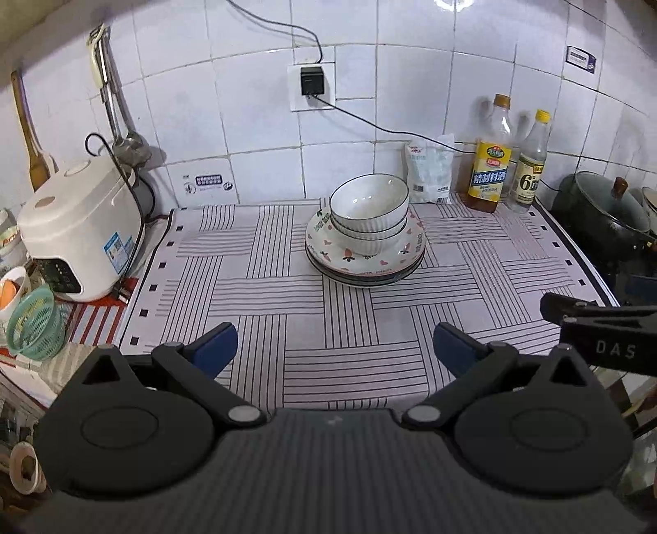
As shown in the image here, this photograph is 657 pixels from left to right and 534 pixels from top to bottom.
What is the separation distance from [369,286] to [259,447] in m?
0.40

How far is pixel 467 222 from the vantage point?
60.5cm

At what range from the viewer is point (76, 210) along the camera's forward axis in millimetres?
353

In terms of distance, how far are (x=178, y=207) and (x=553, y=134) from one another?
0.96 m

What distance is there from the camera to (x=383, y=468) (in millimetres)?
44

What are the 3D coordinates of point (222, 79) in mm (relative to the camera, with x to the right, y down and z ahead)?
(-204, -326, 482)

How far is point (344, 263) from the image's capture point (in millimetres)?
497

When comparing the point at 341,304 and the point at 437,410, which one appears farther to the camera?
the point at 341,304

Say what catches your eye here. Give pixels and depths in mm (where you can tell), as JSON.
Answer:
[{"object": "white rice cooker", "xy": [78, 230], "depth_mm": 363}, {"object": "yellow-labelled bottle", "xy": [491, 164], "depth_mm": 559}, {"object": "white packet", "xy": [431, 173], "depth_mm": 597}, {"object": "black cable", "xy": [370, 123]}, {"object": "clear bottle", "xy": [532, 169]}]

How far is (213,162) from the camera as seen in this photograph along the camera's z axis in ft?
1.97

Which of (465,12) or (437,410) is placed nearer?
(437,410)

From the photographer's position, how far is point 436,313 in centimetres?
44.5

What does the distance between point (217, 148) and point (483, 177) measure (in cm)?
56.6

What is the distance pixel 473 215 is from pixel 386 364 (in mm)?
409

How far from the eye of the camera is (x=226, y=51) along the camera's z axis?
0.45m

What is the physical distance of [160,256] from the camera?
21.76 inches

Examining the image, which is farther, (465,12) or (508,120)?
(508,120)

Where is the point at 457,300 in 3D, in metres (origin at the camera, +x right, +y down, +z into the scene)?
(0.203, 0.075, 0.461)
